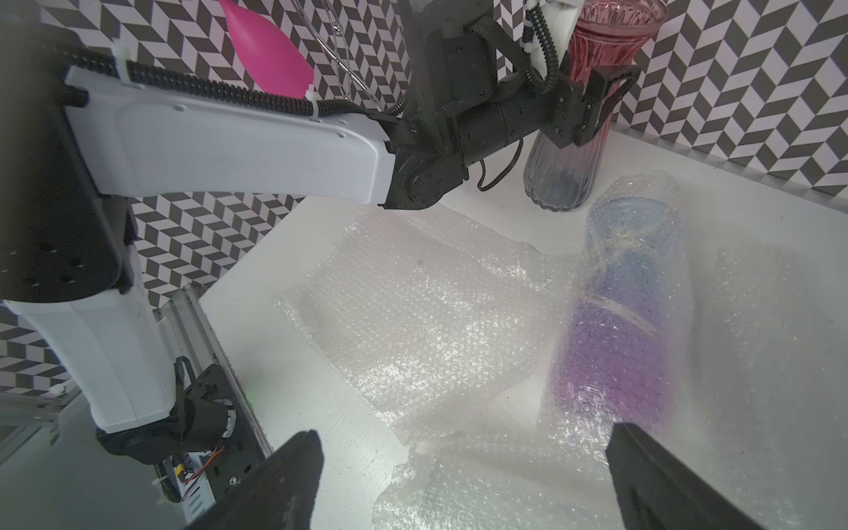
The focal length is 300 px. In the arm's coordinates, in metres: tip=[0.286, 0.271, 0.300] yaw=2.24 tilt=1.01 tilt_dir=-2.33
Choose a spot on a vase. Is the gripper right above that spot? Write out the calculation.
Vase: at (616, 24)
Where the gripper would land: (490, 455)
Gap right in the picture ~ 0.167 m
Gap up in the picture ~ 0.353 m
Picture right, in the arm's axes = (cos(yaw), sin(yaw)) = (cos(2.24), sin(2.24)) = (-0.620, 0.784)
Picture up, in the arm's axes = (-sin(yaw), cos(yaw)) = (-0.784, -0.620)
Move = gap right * picture right + gap up * picture up = 0.167 * (-0.620, 0.784) + 0.353 * (-0.784, -0.620) = (-0.380, -0.088) m
Goal = tip + move = (0.286, 0.271) + (-0.380, -0.088) = (-0.094, 0.183) m
Length of the move = sqrt((-0.380)**2 + (-0.088)**2) = 0.390 m
Lined up (within 0.02 m)? 0.390 >= 0.02, so no
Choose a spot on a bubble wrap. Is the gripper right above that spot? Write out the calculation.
Bubble wrap: at (428, 308)
Where the gripper would land: (490, 455)
Gap right in the picture ~ -0.074 m
Gap up in the picture ~ 0.171 m
Picture right, in the arm's axes = (cos(yaw), sin(yaw)) = (cos(2.24), sin(2.24)) = (-0.620, 0.784)
Picture up, in the arm's axes = (-sin(yaw), cos(yaw)) = (-0.784, -0.620)
Move = gap right * picture right + gap up * picture up = -0.074 * (-0.620, 0.784) + 0.171 * (-0.784, -0.620) = (-0.088, -0.164) m
Goal = tip + move = (0.286, 0.271) + (-0.088, -0.164) = (0.198, 0.107) m
Length of the move = sqrt((-0.088)**2 + (-0.164)**2) = 0.186 m
Lined up (within 0.02 m)? 0.186 >= 0.02, so no
